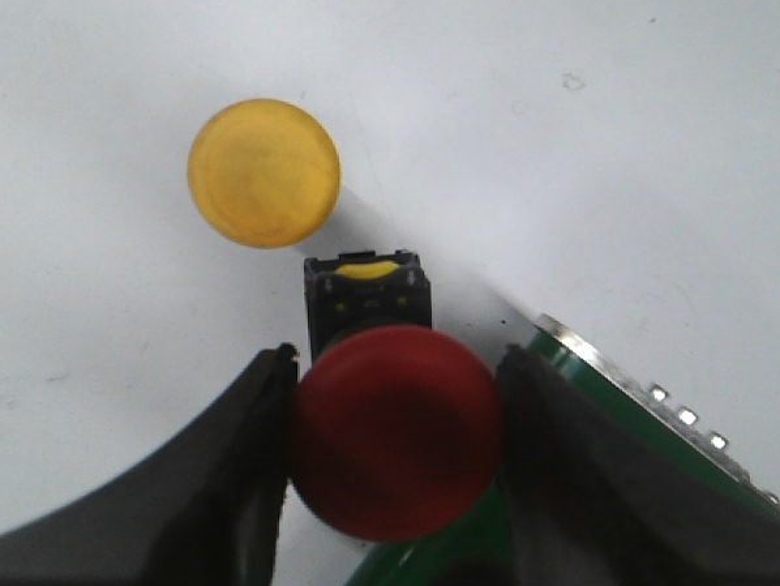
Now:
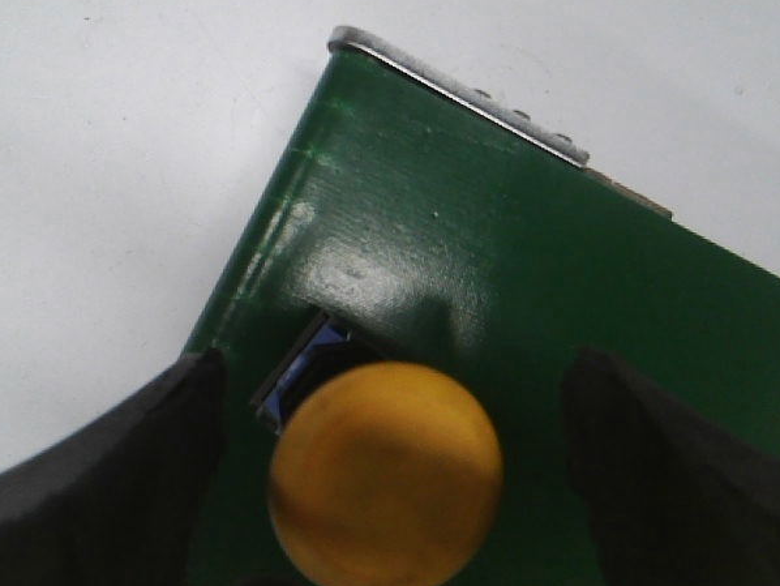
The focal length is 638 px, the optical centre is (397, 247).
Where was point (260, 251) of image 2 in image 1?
hidden
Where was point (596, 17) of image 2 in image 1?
[747, 263]
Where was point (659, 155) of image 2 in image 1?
[771, 399]
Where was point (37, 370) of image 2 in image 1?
hidden
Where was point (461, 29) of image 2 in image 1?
[622, 256]
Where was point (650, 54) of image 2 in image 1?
out of view
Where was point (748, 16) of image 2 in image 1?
out of view
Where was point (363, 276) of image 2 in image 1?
hidden
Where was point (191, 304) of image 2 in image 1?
hidden
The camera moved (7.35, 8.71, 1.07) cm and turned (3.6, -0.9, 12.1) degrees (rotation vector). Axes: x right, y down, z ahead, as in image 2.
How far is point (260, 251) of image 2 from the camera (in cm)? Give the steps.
In image 1: hidden, so can't triangulate
Estimated depth ≈ 17.4 cm
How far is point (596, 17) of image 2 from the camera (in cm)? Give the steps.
In image 1: (747, 263)
Lens distortion: small
Without the rotation = (747, 263) rotated by (-3.6, 0.9, -12.1) degrees = (760, 228)
Disparity in y = 228 - 17 = 211 px
Pixels from centre = 228 - 247 = -19 px
Depth = (focal length × move down - pixels from centre × move ahead) / disparity = (638 × 8.71 - (-19) × 1.07) / 211 = (5556.98 - (-20.33)) / 211 = 5577.31 / 211 = 26.4 cm
